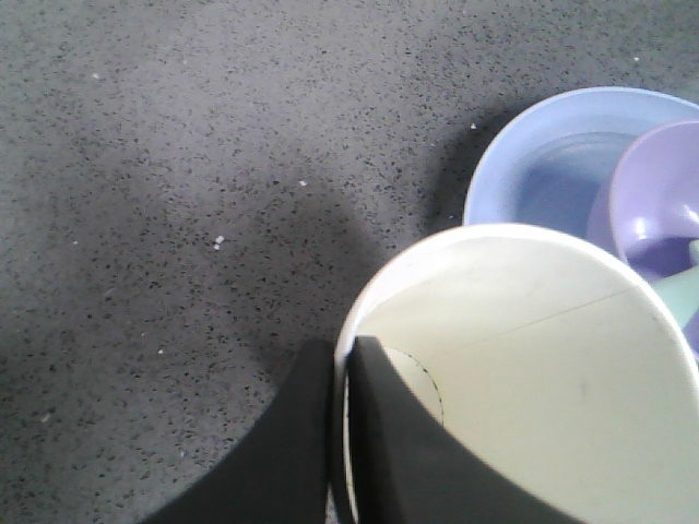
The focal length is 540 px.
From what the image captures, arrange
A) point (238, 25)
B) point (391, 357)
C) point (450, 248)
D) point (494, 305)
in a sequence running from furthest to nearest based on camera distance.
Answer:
point (238, 25), point (391, 357), point (494, 305), point (450, 248)

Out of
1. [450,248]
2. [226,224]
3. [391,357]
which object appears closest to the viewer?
[450,248]

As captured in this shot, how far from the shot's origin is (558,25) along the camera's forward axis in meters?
0.357

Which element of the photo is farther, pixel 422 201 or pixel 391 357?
pixel 422 201

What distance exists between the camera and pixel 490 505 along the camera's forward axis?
6.1 centimetres

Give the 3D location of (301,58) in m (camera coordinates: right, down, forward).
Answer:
(-0.019, -0.108, 0.319)

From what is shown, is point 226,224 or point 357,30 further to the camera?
point 357,30

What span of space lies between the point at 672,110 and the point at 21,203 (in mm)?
347

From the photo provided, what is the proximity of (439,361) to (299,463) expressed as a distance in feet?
0.426

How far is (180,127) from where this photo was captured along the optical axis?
0.949ft

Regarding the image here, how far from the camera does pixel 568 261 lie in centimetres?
13.1

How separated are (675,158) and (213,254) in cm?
24.0

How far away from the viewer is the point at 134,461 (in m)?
0.219

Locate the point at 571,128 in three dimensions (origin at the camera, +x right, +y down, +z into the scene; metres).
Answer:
(0.132, -0.063, 0.300)

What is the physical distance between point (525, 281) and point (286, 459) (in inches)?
3.60

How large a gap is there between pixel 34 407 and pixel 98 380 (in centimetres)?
2.6

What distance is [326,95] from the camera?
12.19 inches

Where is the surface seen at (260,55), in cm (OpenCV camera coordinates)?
(-4.3, -10.9, 31.6)

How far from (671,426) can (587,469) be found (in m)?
0.023

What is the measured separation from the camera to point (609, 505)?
0.408ft

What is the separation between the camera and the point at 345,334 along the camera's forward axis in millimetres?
111

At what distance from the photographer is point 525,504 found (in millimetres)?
61

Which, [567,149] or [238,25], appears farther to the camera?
[238,25]
